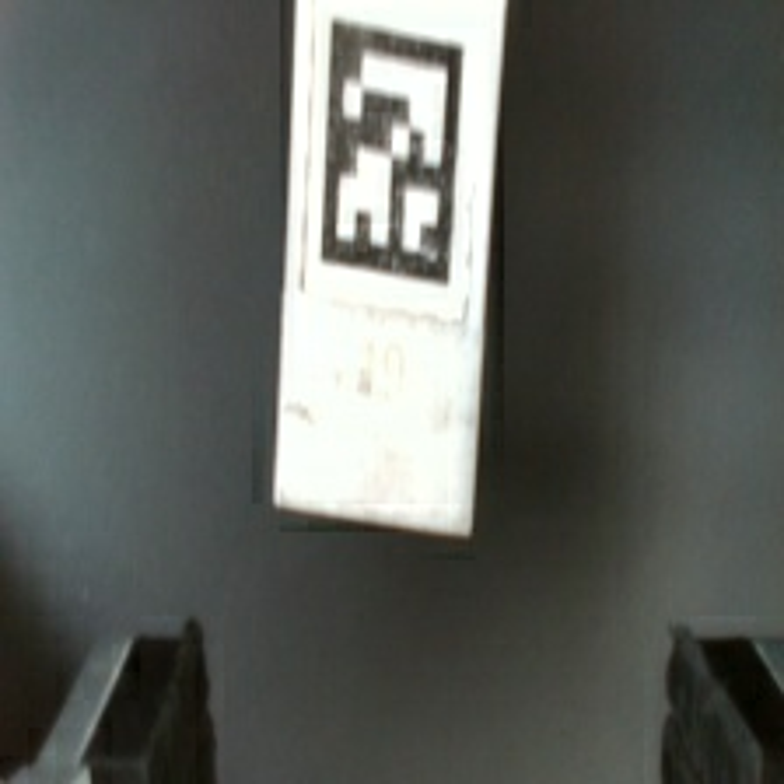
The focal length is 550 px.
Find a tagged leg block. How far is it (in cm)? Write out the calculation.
Location: (386, 299)
Opposite edges: (286, 257), (485, 269)
Size in the image = √((485 - 286)² + (269 - 257)²) = 199 px
Real size ≈ 3.0 cm
Depth = focal length × real size / size in the image = 550 × 3.0 / 199 = 8.3 cm
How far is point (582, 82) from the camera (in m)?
0.115
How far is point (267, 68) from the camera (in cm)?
11.1
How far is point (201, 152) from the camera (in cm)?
11.1
